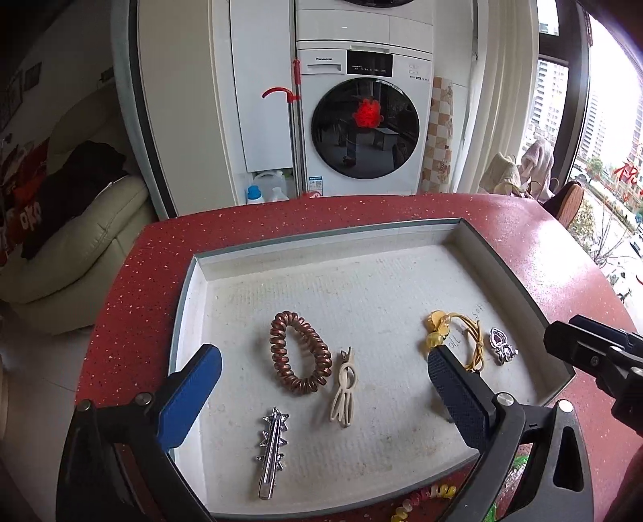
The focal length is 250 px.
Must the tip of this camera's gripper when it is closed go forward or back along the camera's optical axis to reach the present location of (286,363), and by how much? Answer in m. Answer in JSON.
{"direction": "forward", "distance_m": 0.033}

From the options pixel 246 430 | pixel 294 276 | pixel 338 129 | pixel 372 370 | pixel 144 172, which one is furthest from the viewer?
pixel 338 129

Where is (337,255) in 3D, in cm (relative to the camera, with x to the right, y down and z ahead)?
(1.3, -1.9, 24.7)

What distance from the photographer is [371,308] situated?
207 millimetres

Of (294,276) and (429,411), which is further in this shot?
(294,276)

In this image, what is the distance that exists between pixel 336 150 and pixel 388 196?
31.37 inches

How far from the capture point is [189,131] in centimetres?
62.6

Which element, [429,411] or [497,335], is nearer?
[429,411]

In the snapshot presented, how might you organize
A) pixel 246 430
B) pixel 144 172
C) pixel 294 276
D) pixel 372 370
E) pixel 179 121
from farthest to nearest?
pixel 144 172, pixel 179 121, pixel 294 276, pixel 372 370, pixel 246 430

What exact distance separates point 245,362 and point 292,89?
869mm

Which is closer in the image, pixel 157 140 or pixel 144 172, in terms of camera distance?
pixel 157 140

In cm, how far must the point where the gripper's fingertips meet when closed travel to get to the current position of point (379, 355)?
6.6

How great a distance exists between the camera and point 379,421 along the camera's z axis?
0.14m

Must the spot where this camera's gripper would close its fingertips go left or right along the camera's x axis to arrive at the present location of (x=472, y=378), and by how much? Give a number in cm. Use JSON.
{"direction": "right", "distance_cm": 5.6}

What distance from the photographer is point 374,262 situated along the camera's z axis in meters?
0.25

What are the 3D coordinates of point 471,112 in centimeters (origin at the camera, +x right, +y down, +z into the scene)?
(84.3, -93.0, 101.1)

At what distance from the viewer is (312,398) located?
15.4cm

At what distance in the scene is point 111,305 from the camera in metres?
0.21

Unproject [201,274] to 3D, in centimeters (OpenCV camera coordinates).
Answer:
(-11.9, -0.1, 22.0)

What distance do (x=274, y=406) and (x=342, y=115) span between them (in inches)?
42.47

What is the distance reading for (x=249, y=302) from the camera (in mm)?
214

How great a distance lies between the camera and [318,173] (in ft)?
3.58

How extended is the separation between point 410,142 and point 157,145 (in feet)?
3.53

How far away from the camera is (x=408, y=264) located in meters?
0.24

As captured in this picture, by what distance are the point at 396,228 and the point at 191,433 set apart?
9.92 inches

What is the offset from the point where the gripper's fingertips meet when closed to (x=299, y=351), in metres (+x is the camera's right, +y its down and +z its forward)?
(-0.018, 0.023, 0.050)

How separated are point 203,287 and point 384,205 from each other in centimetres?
25.8
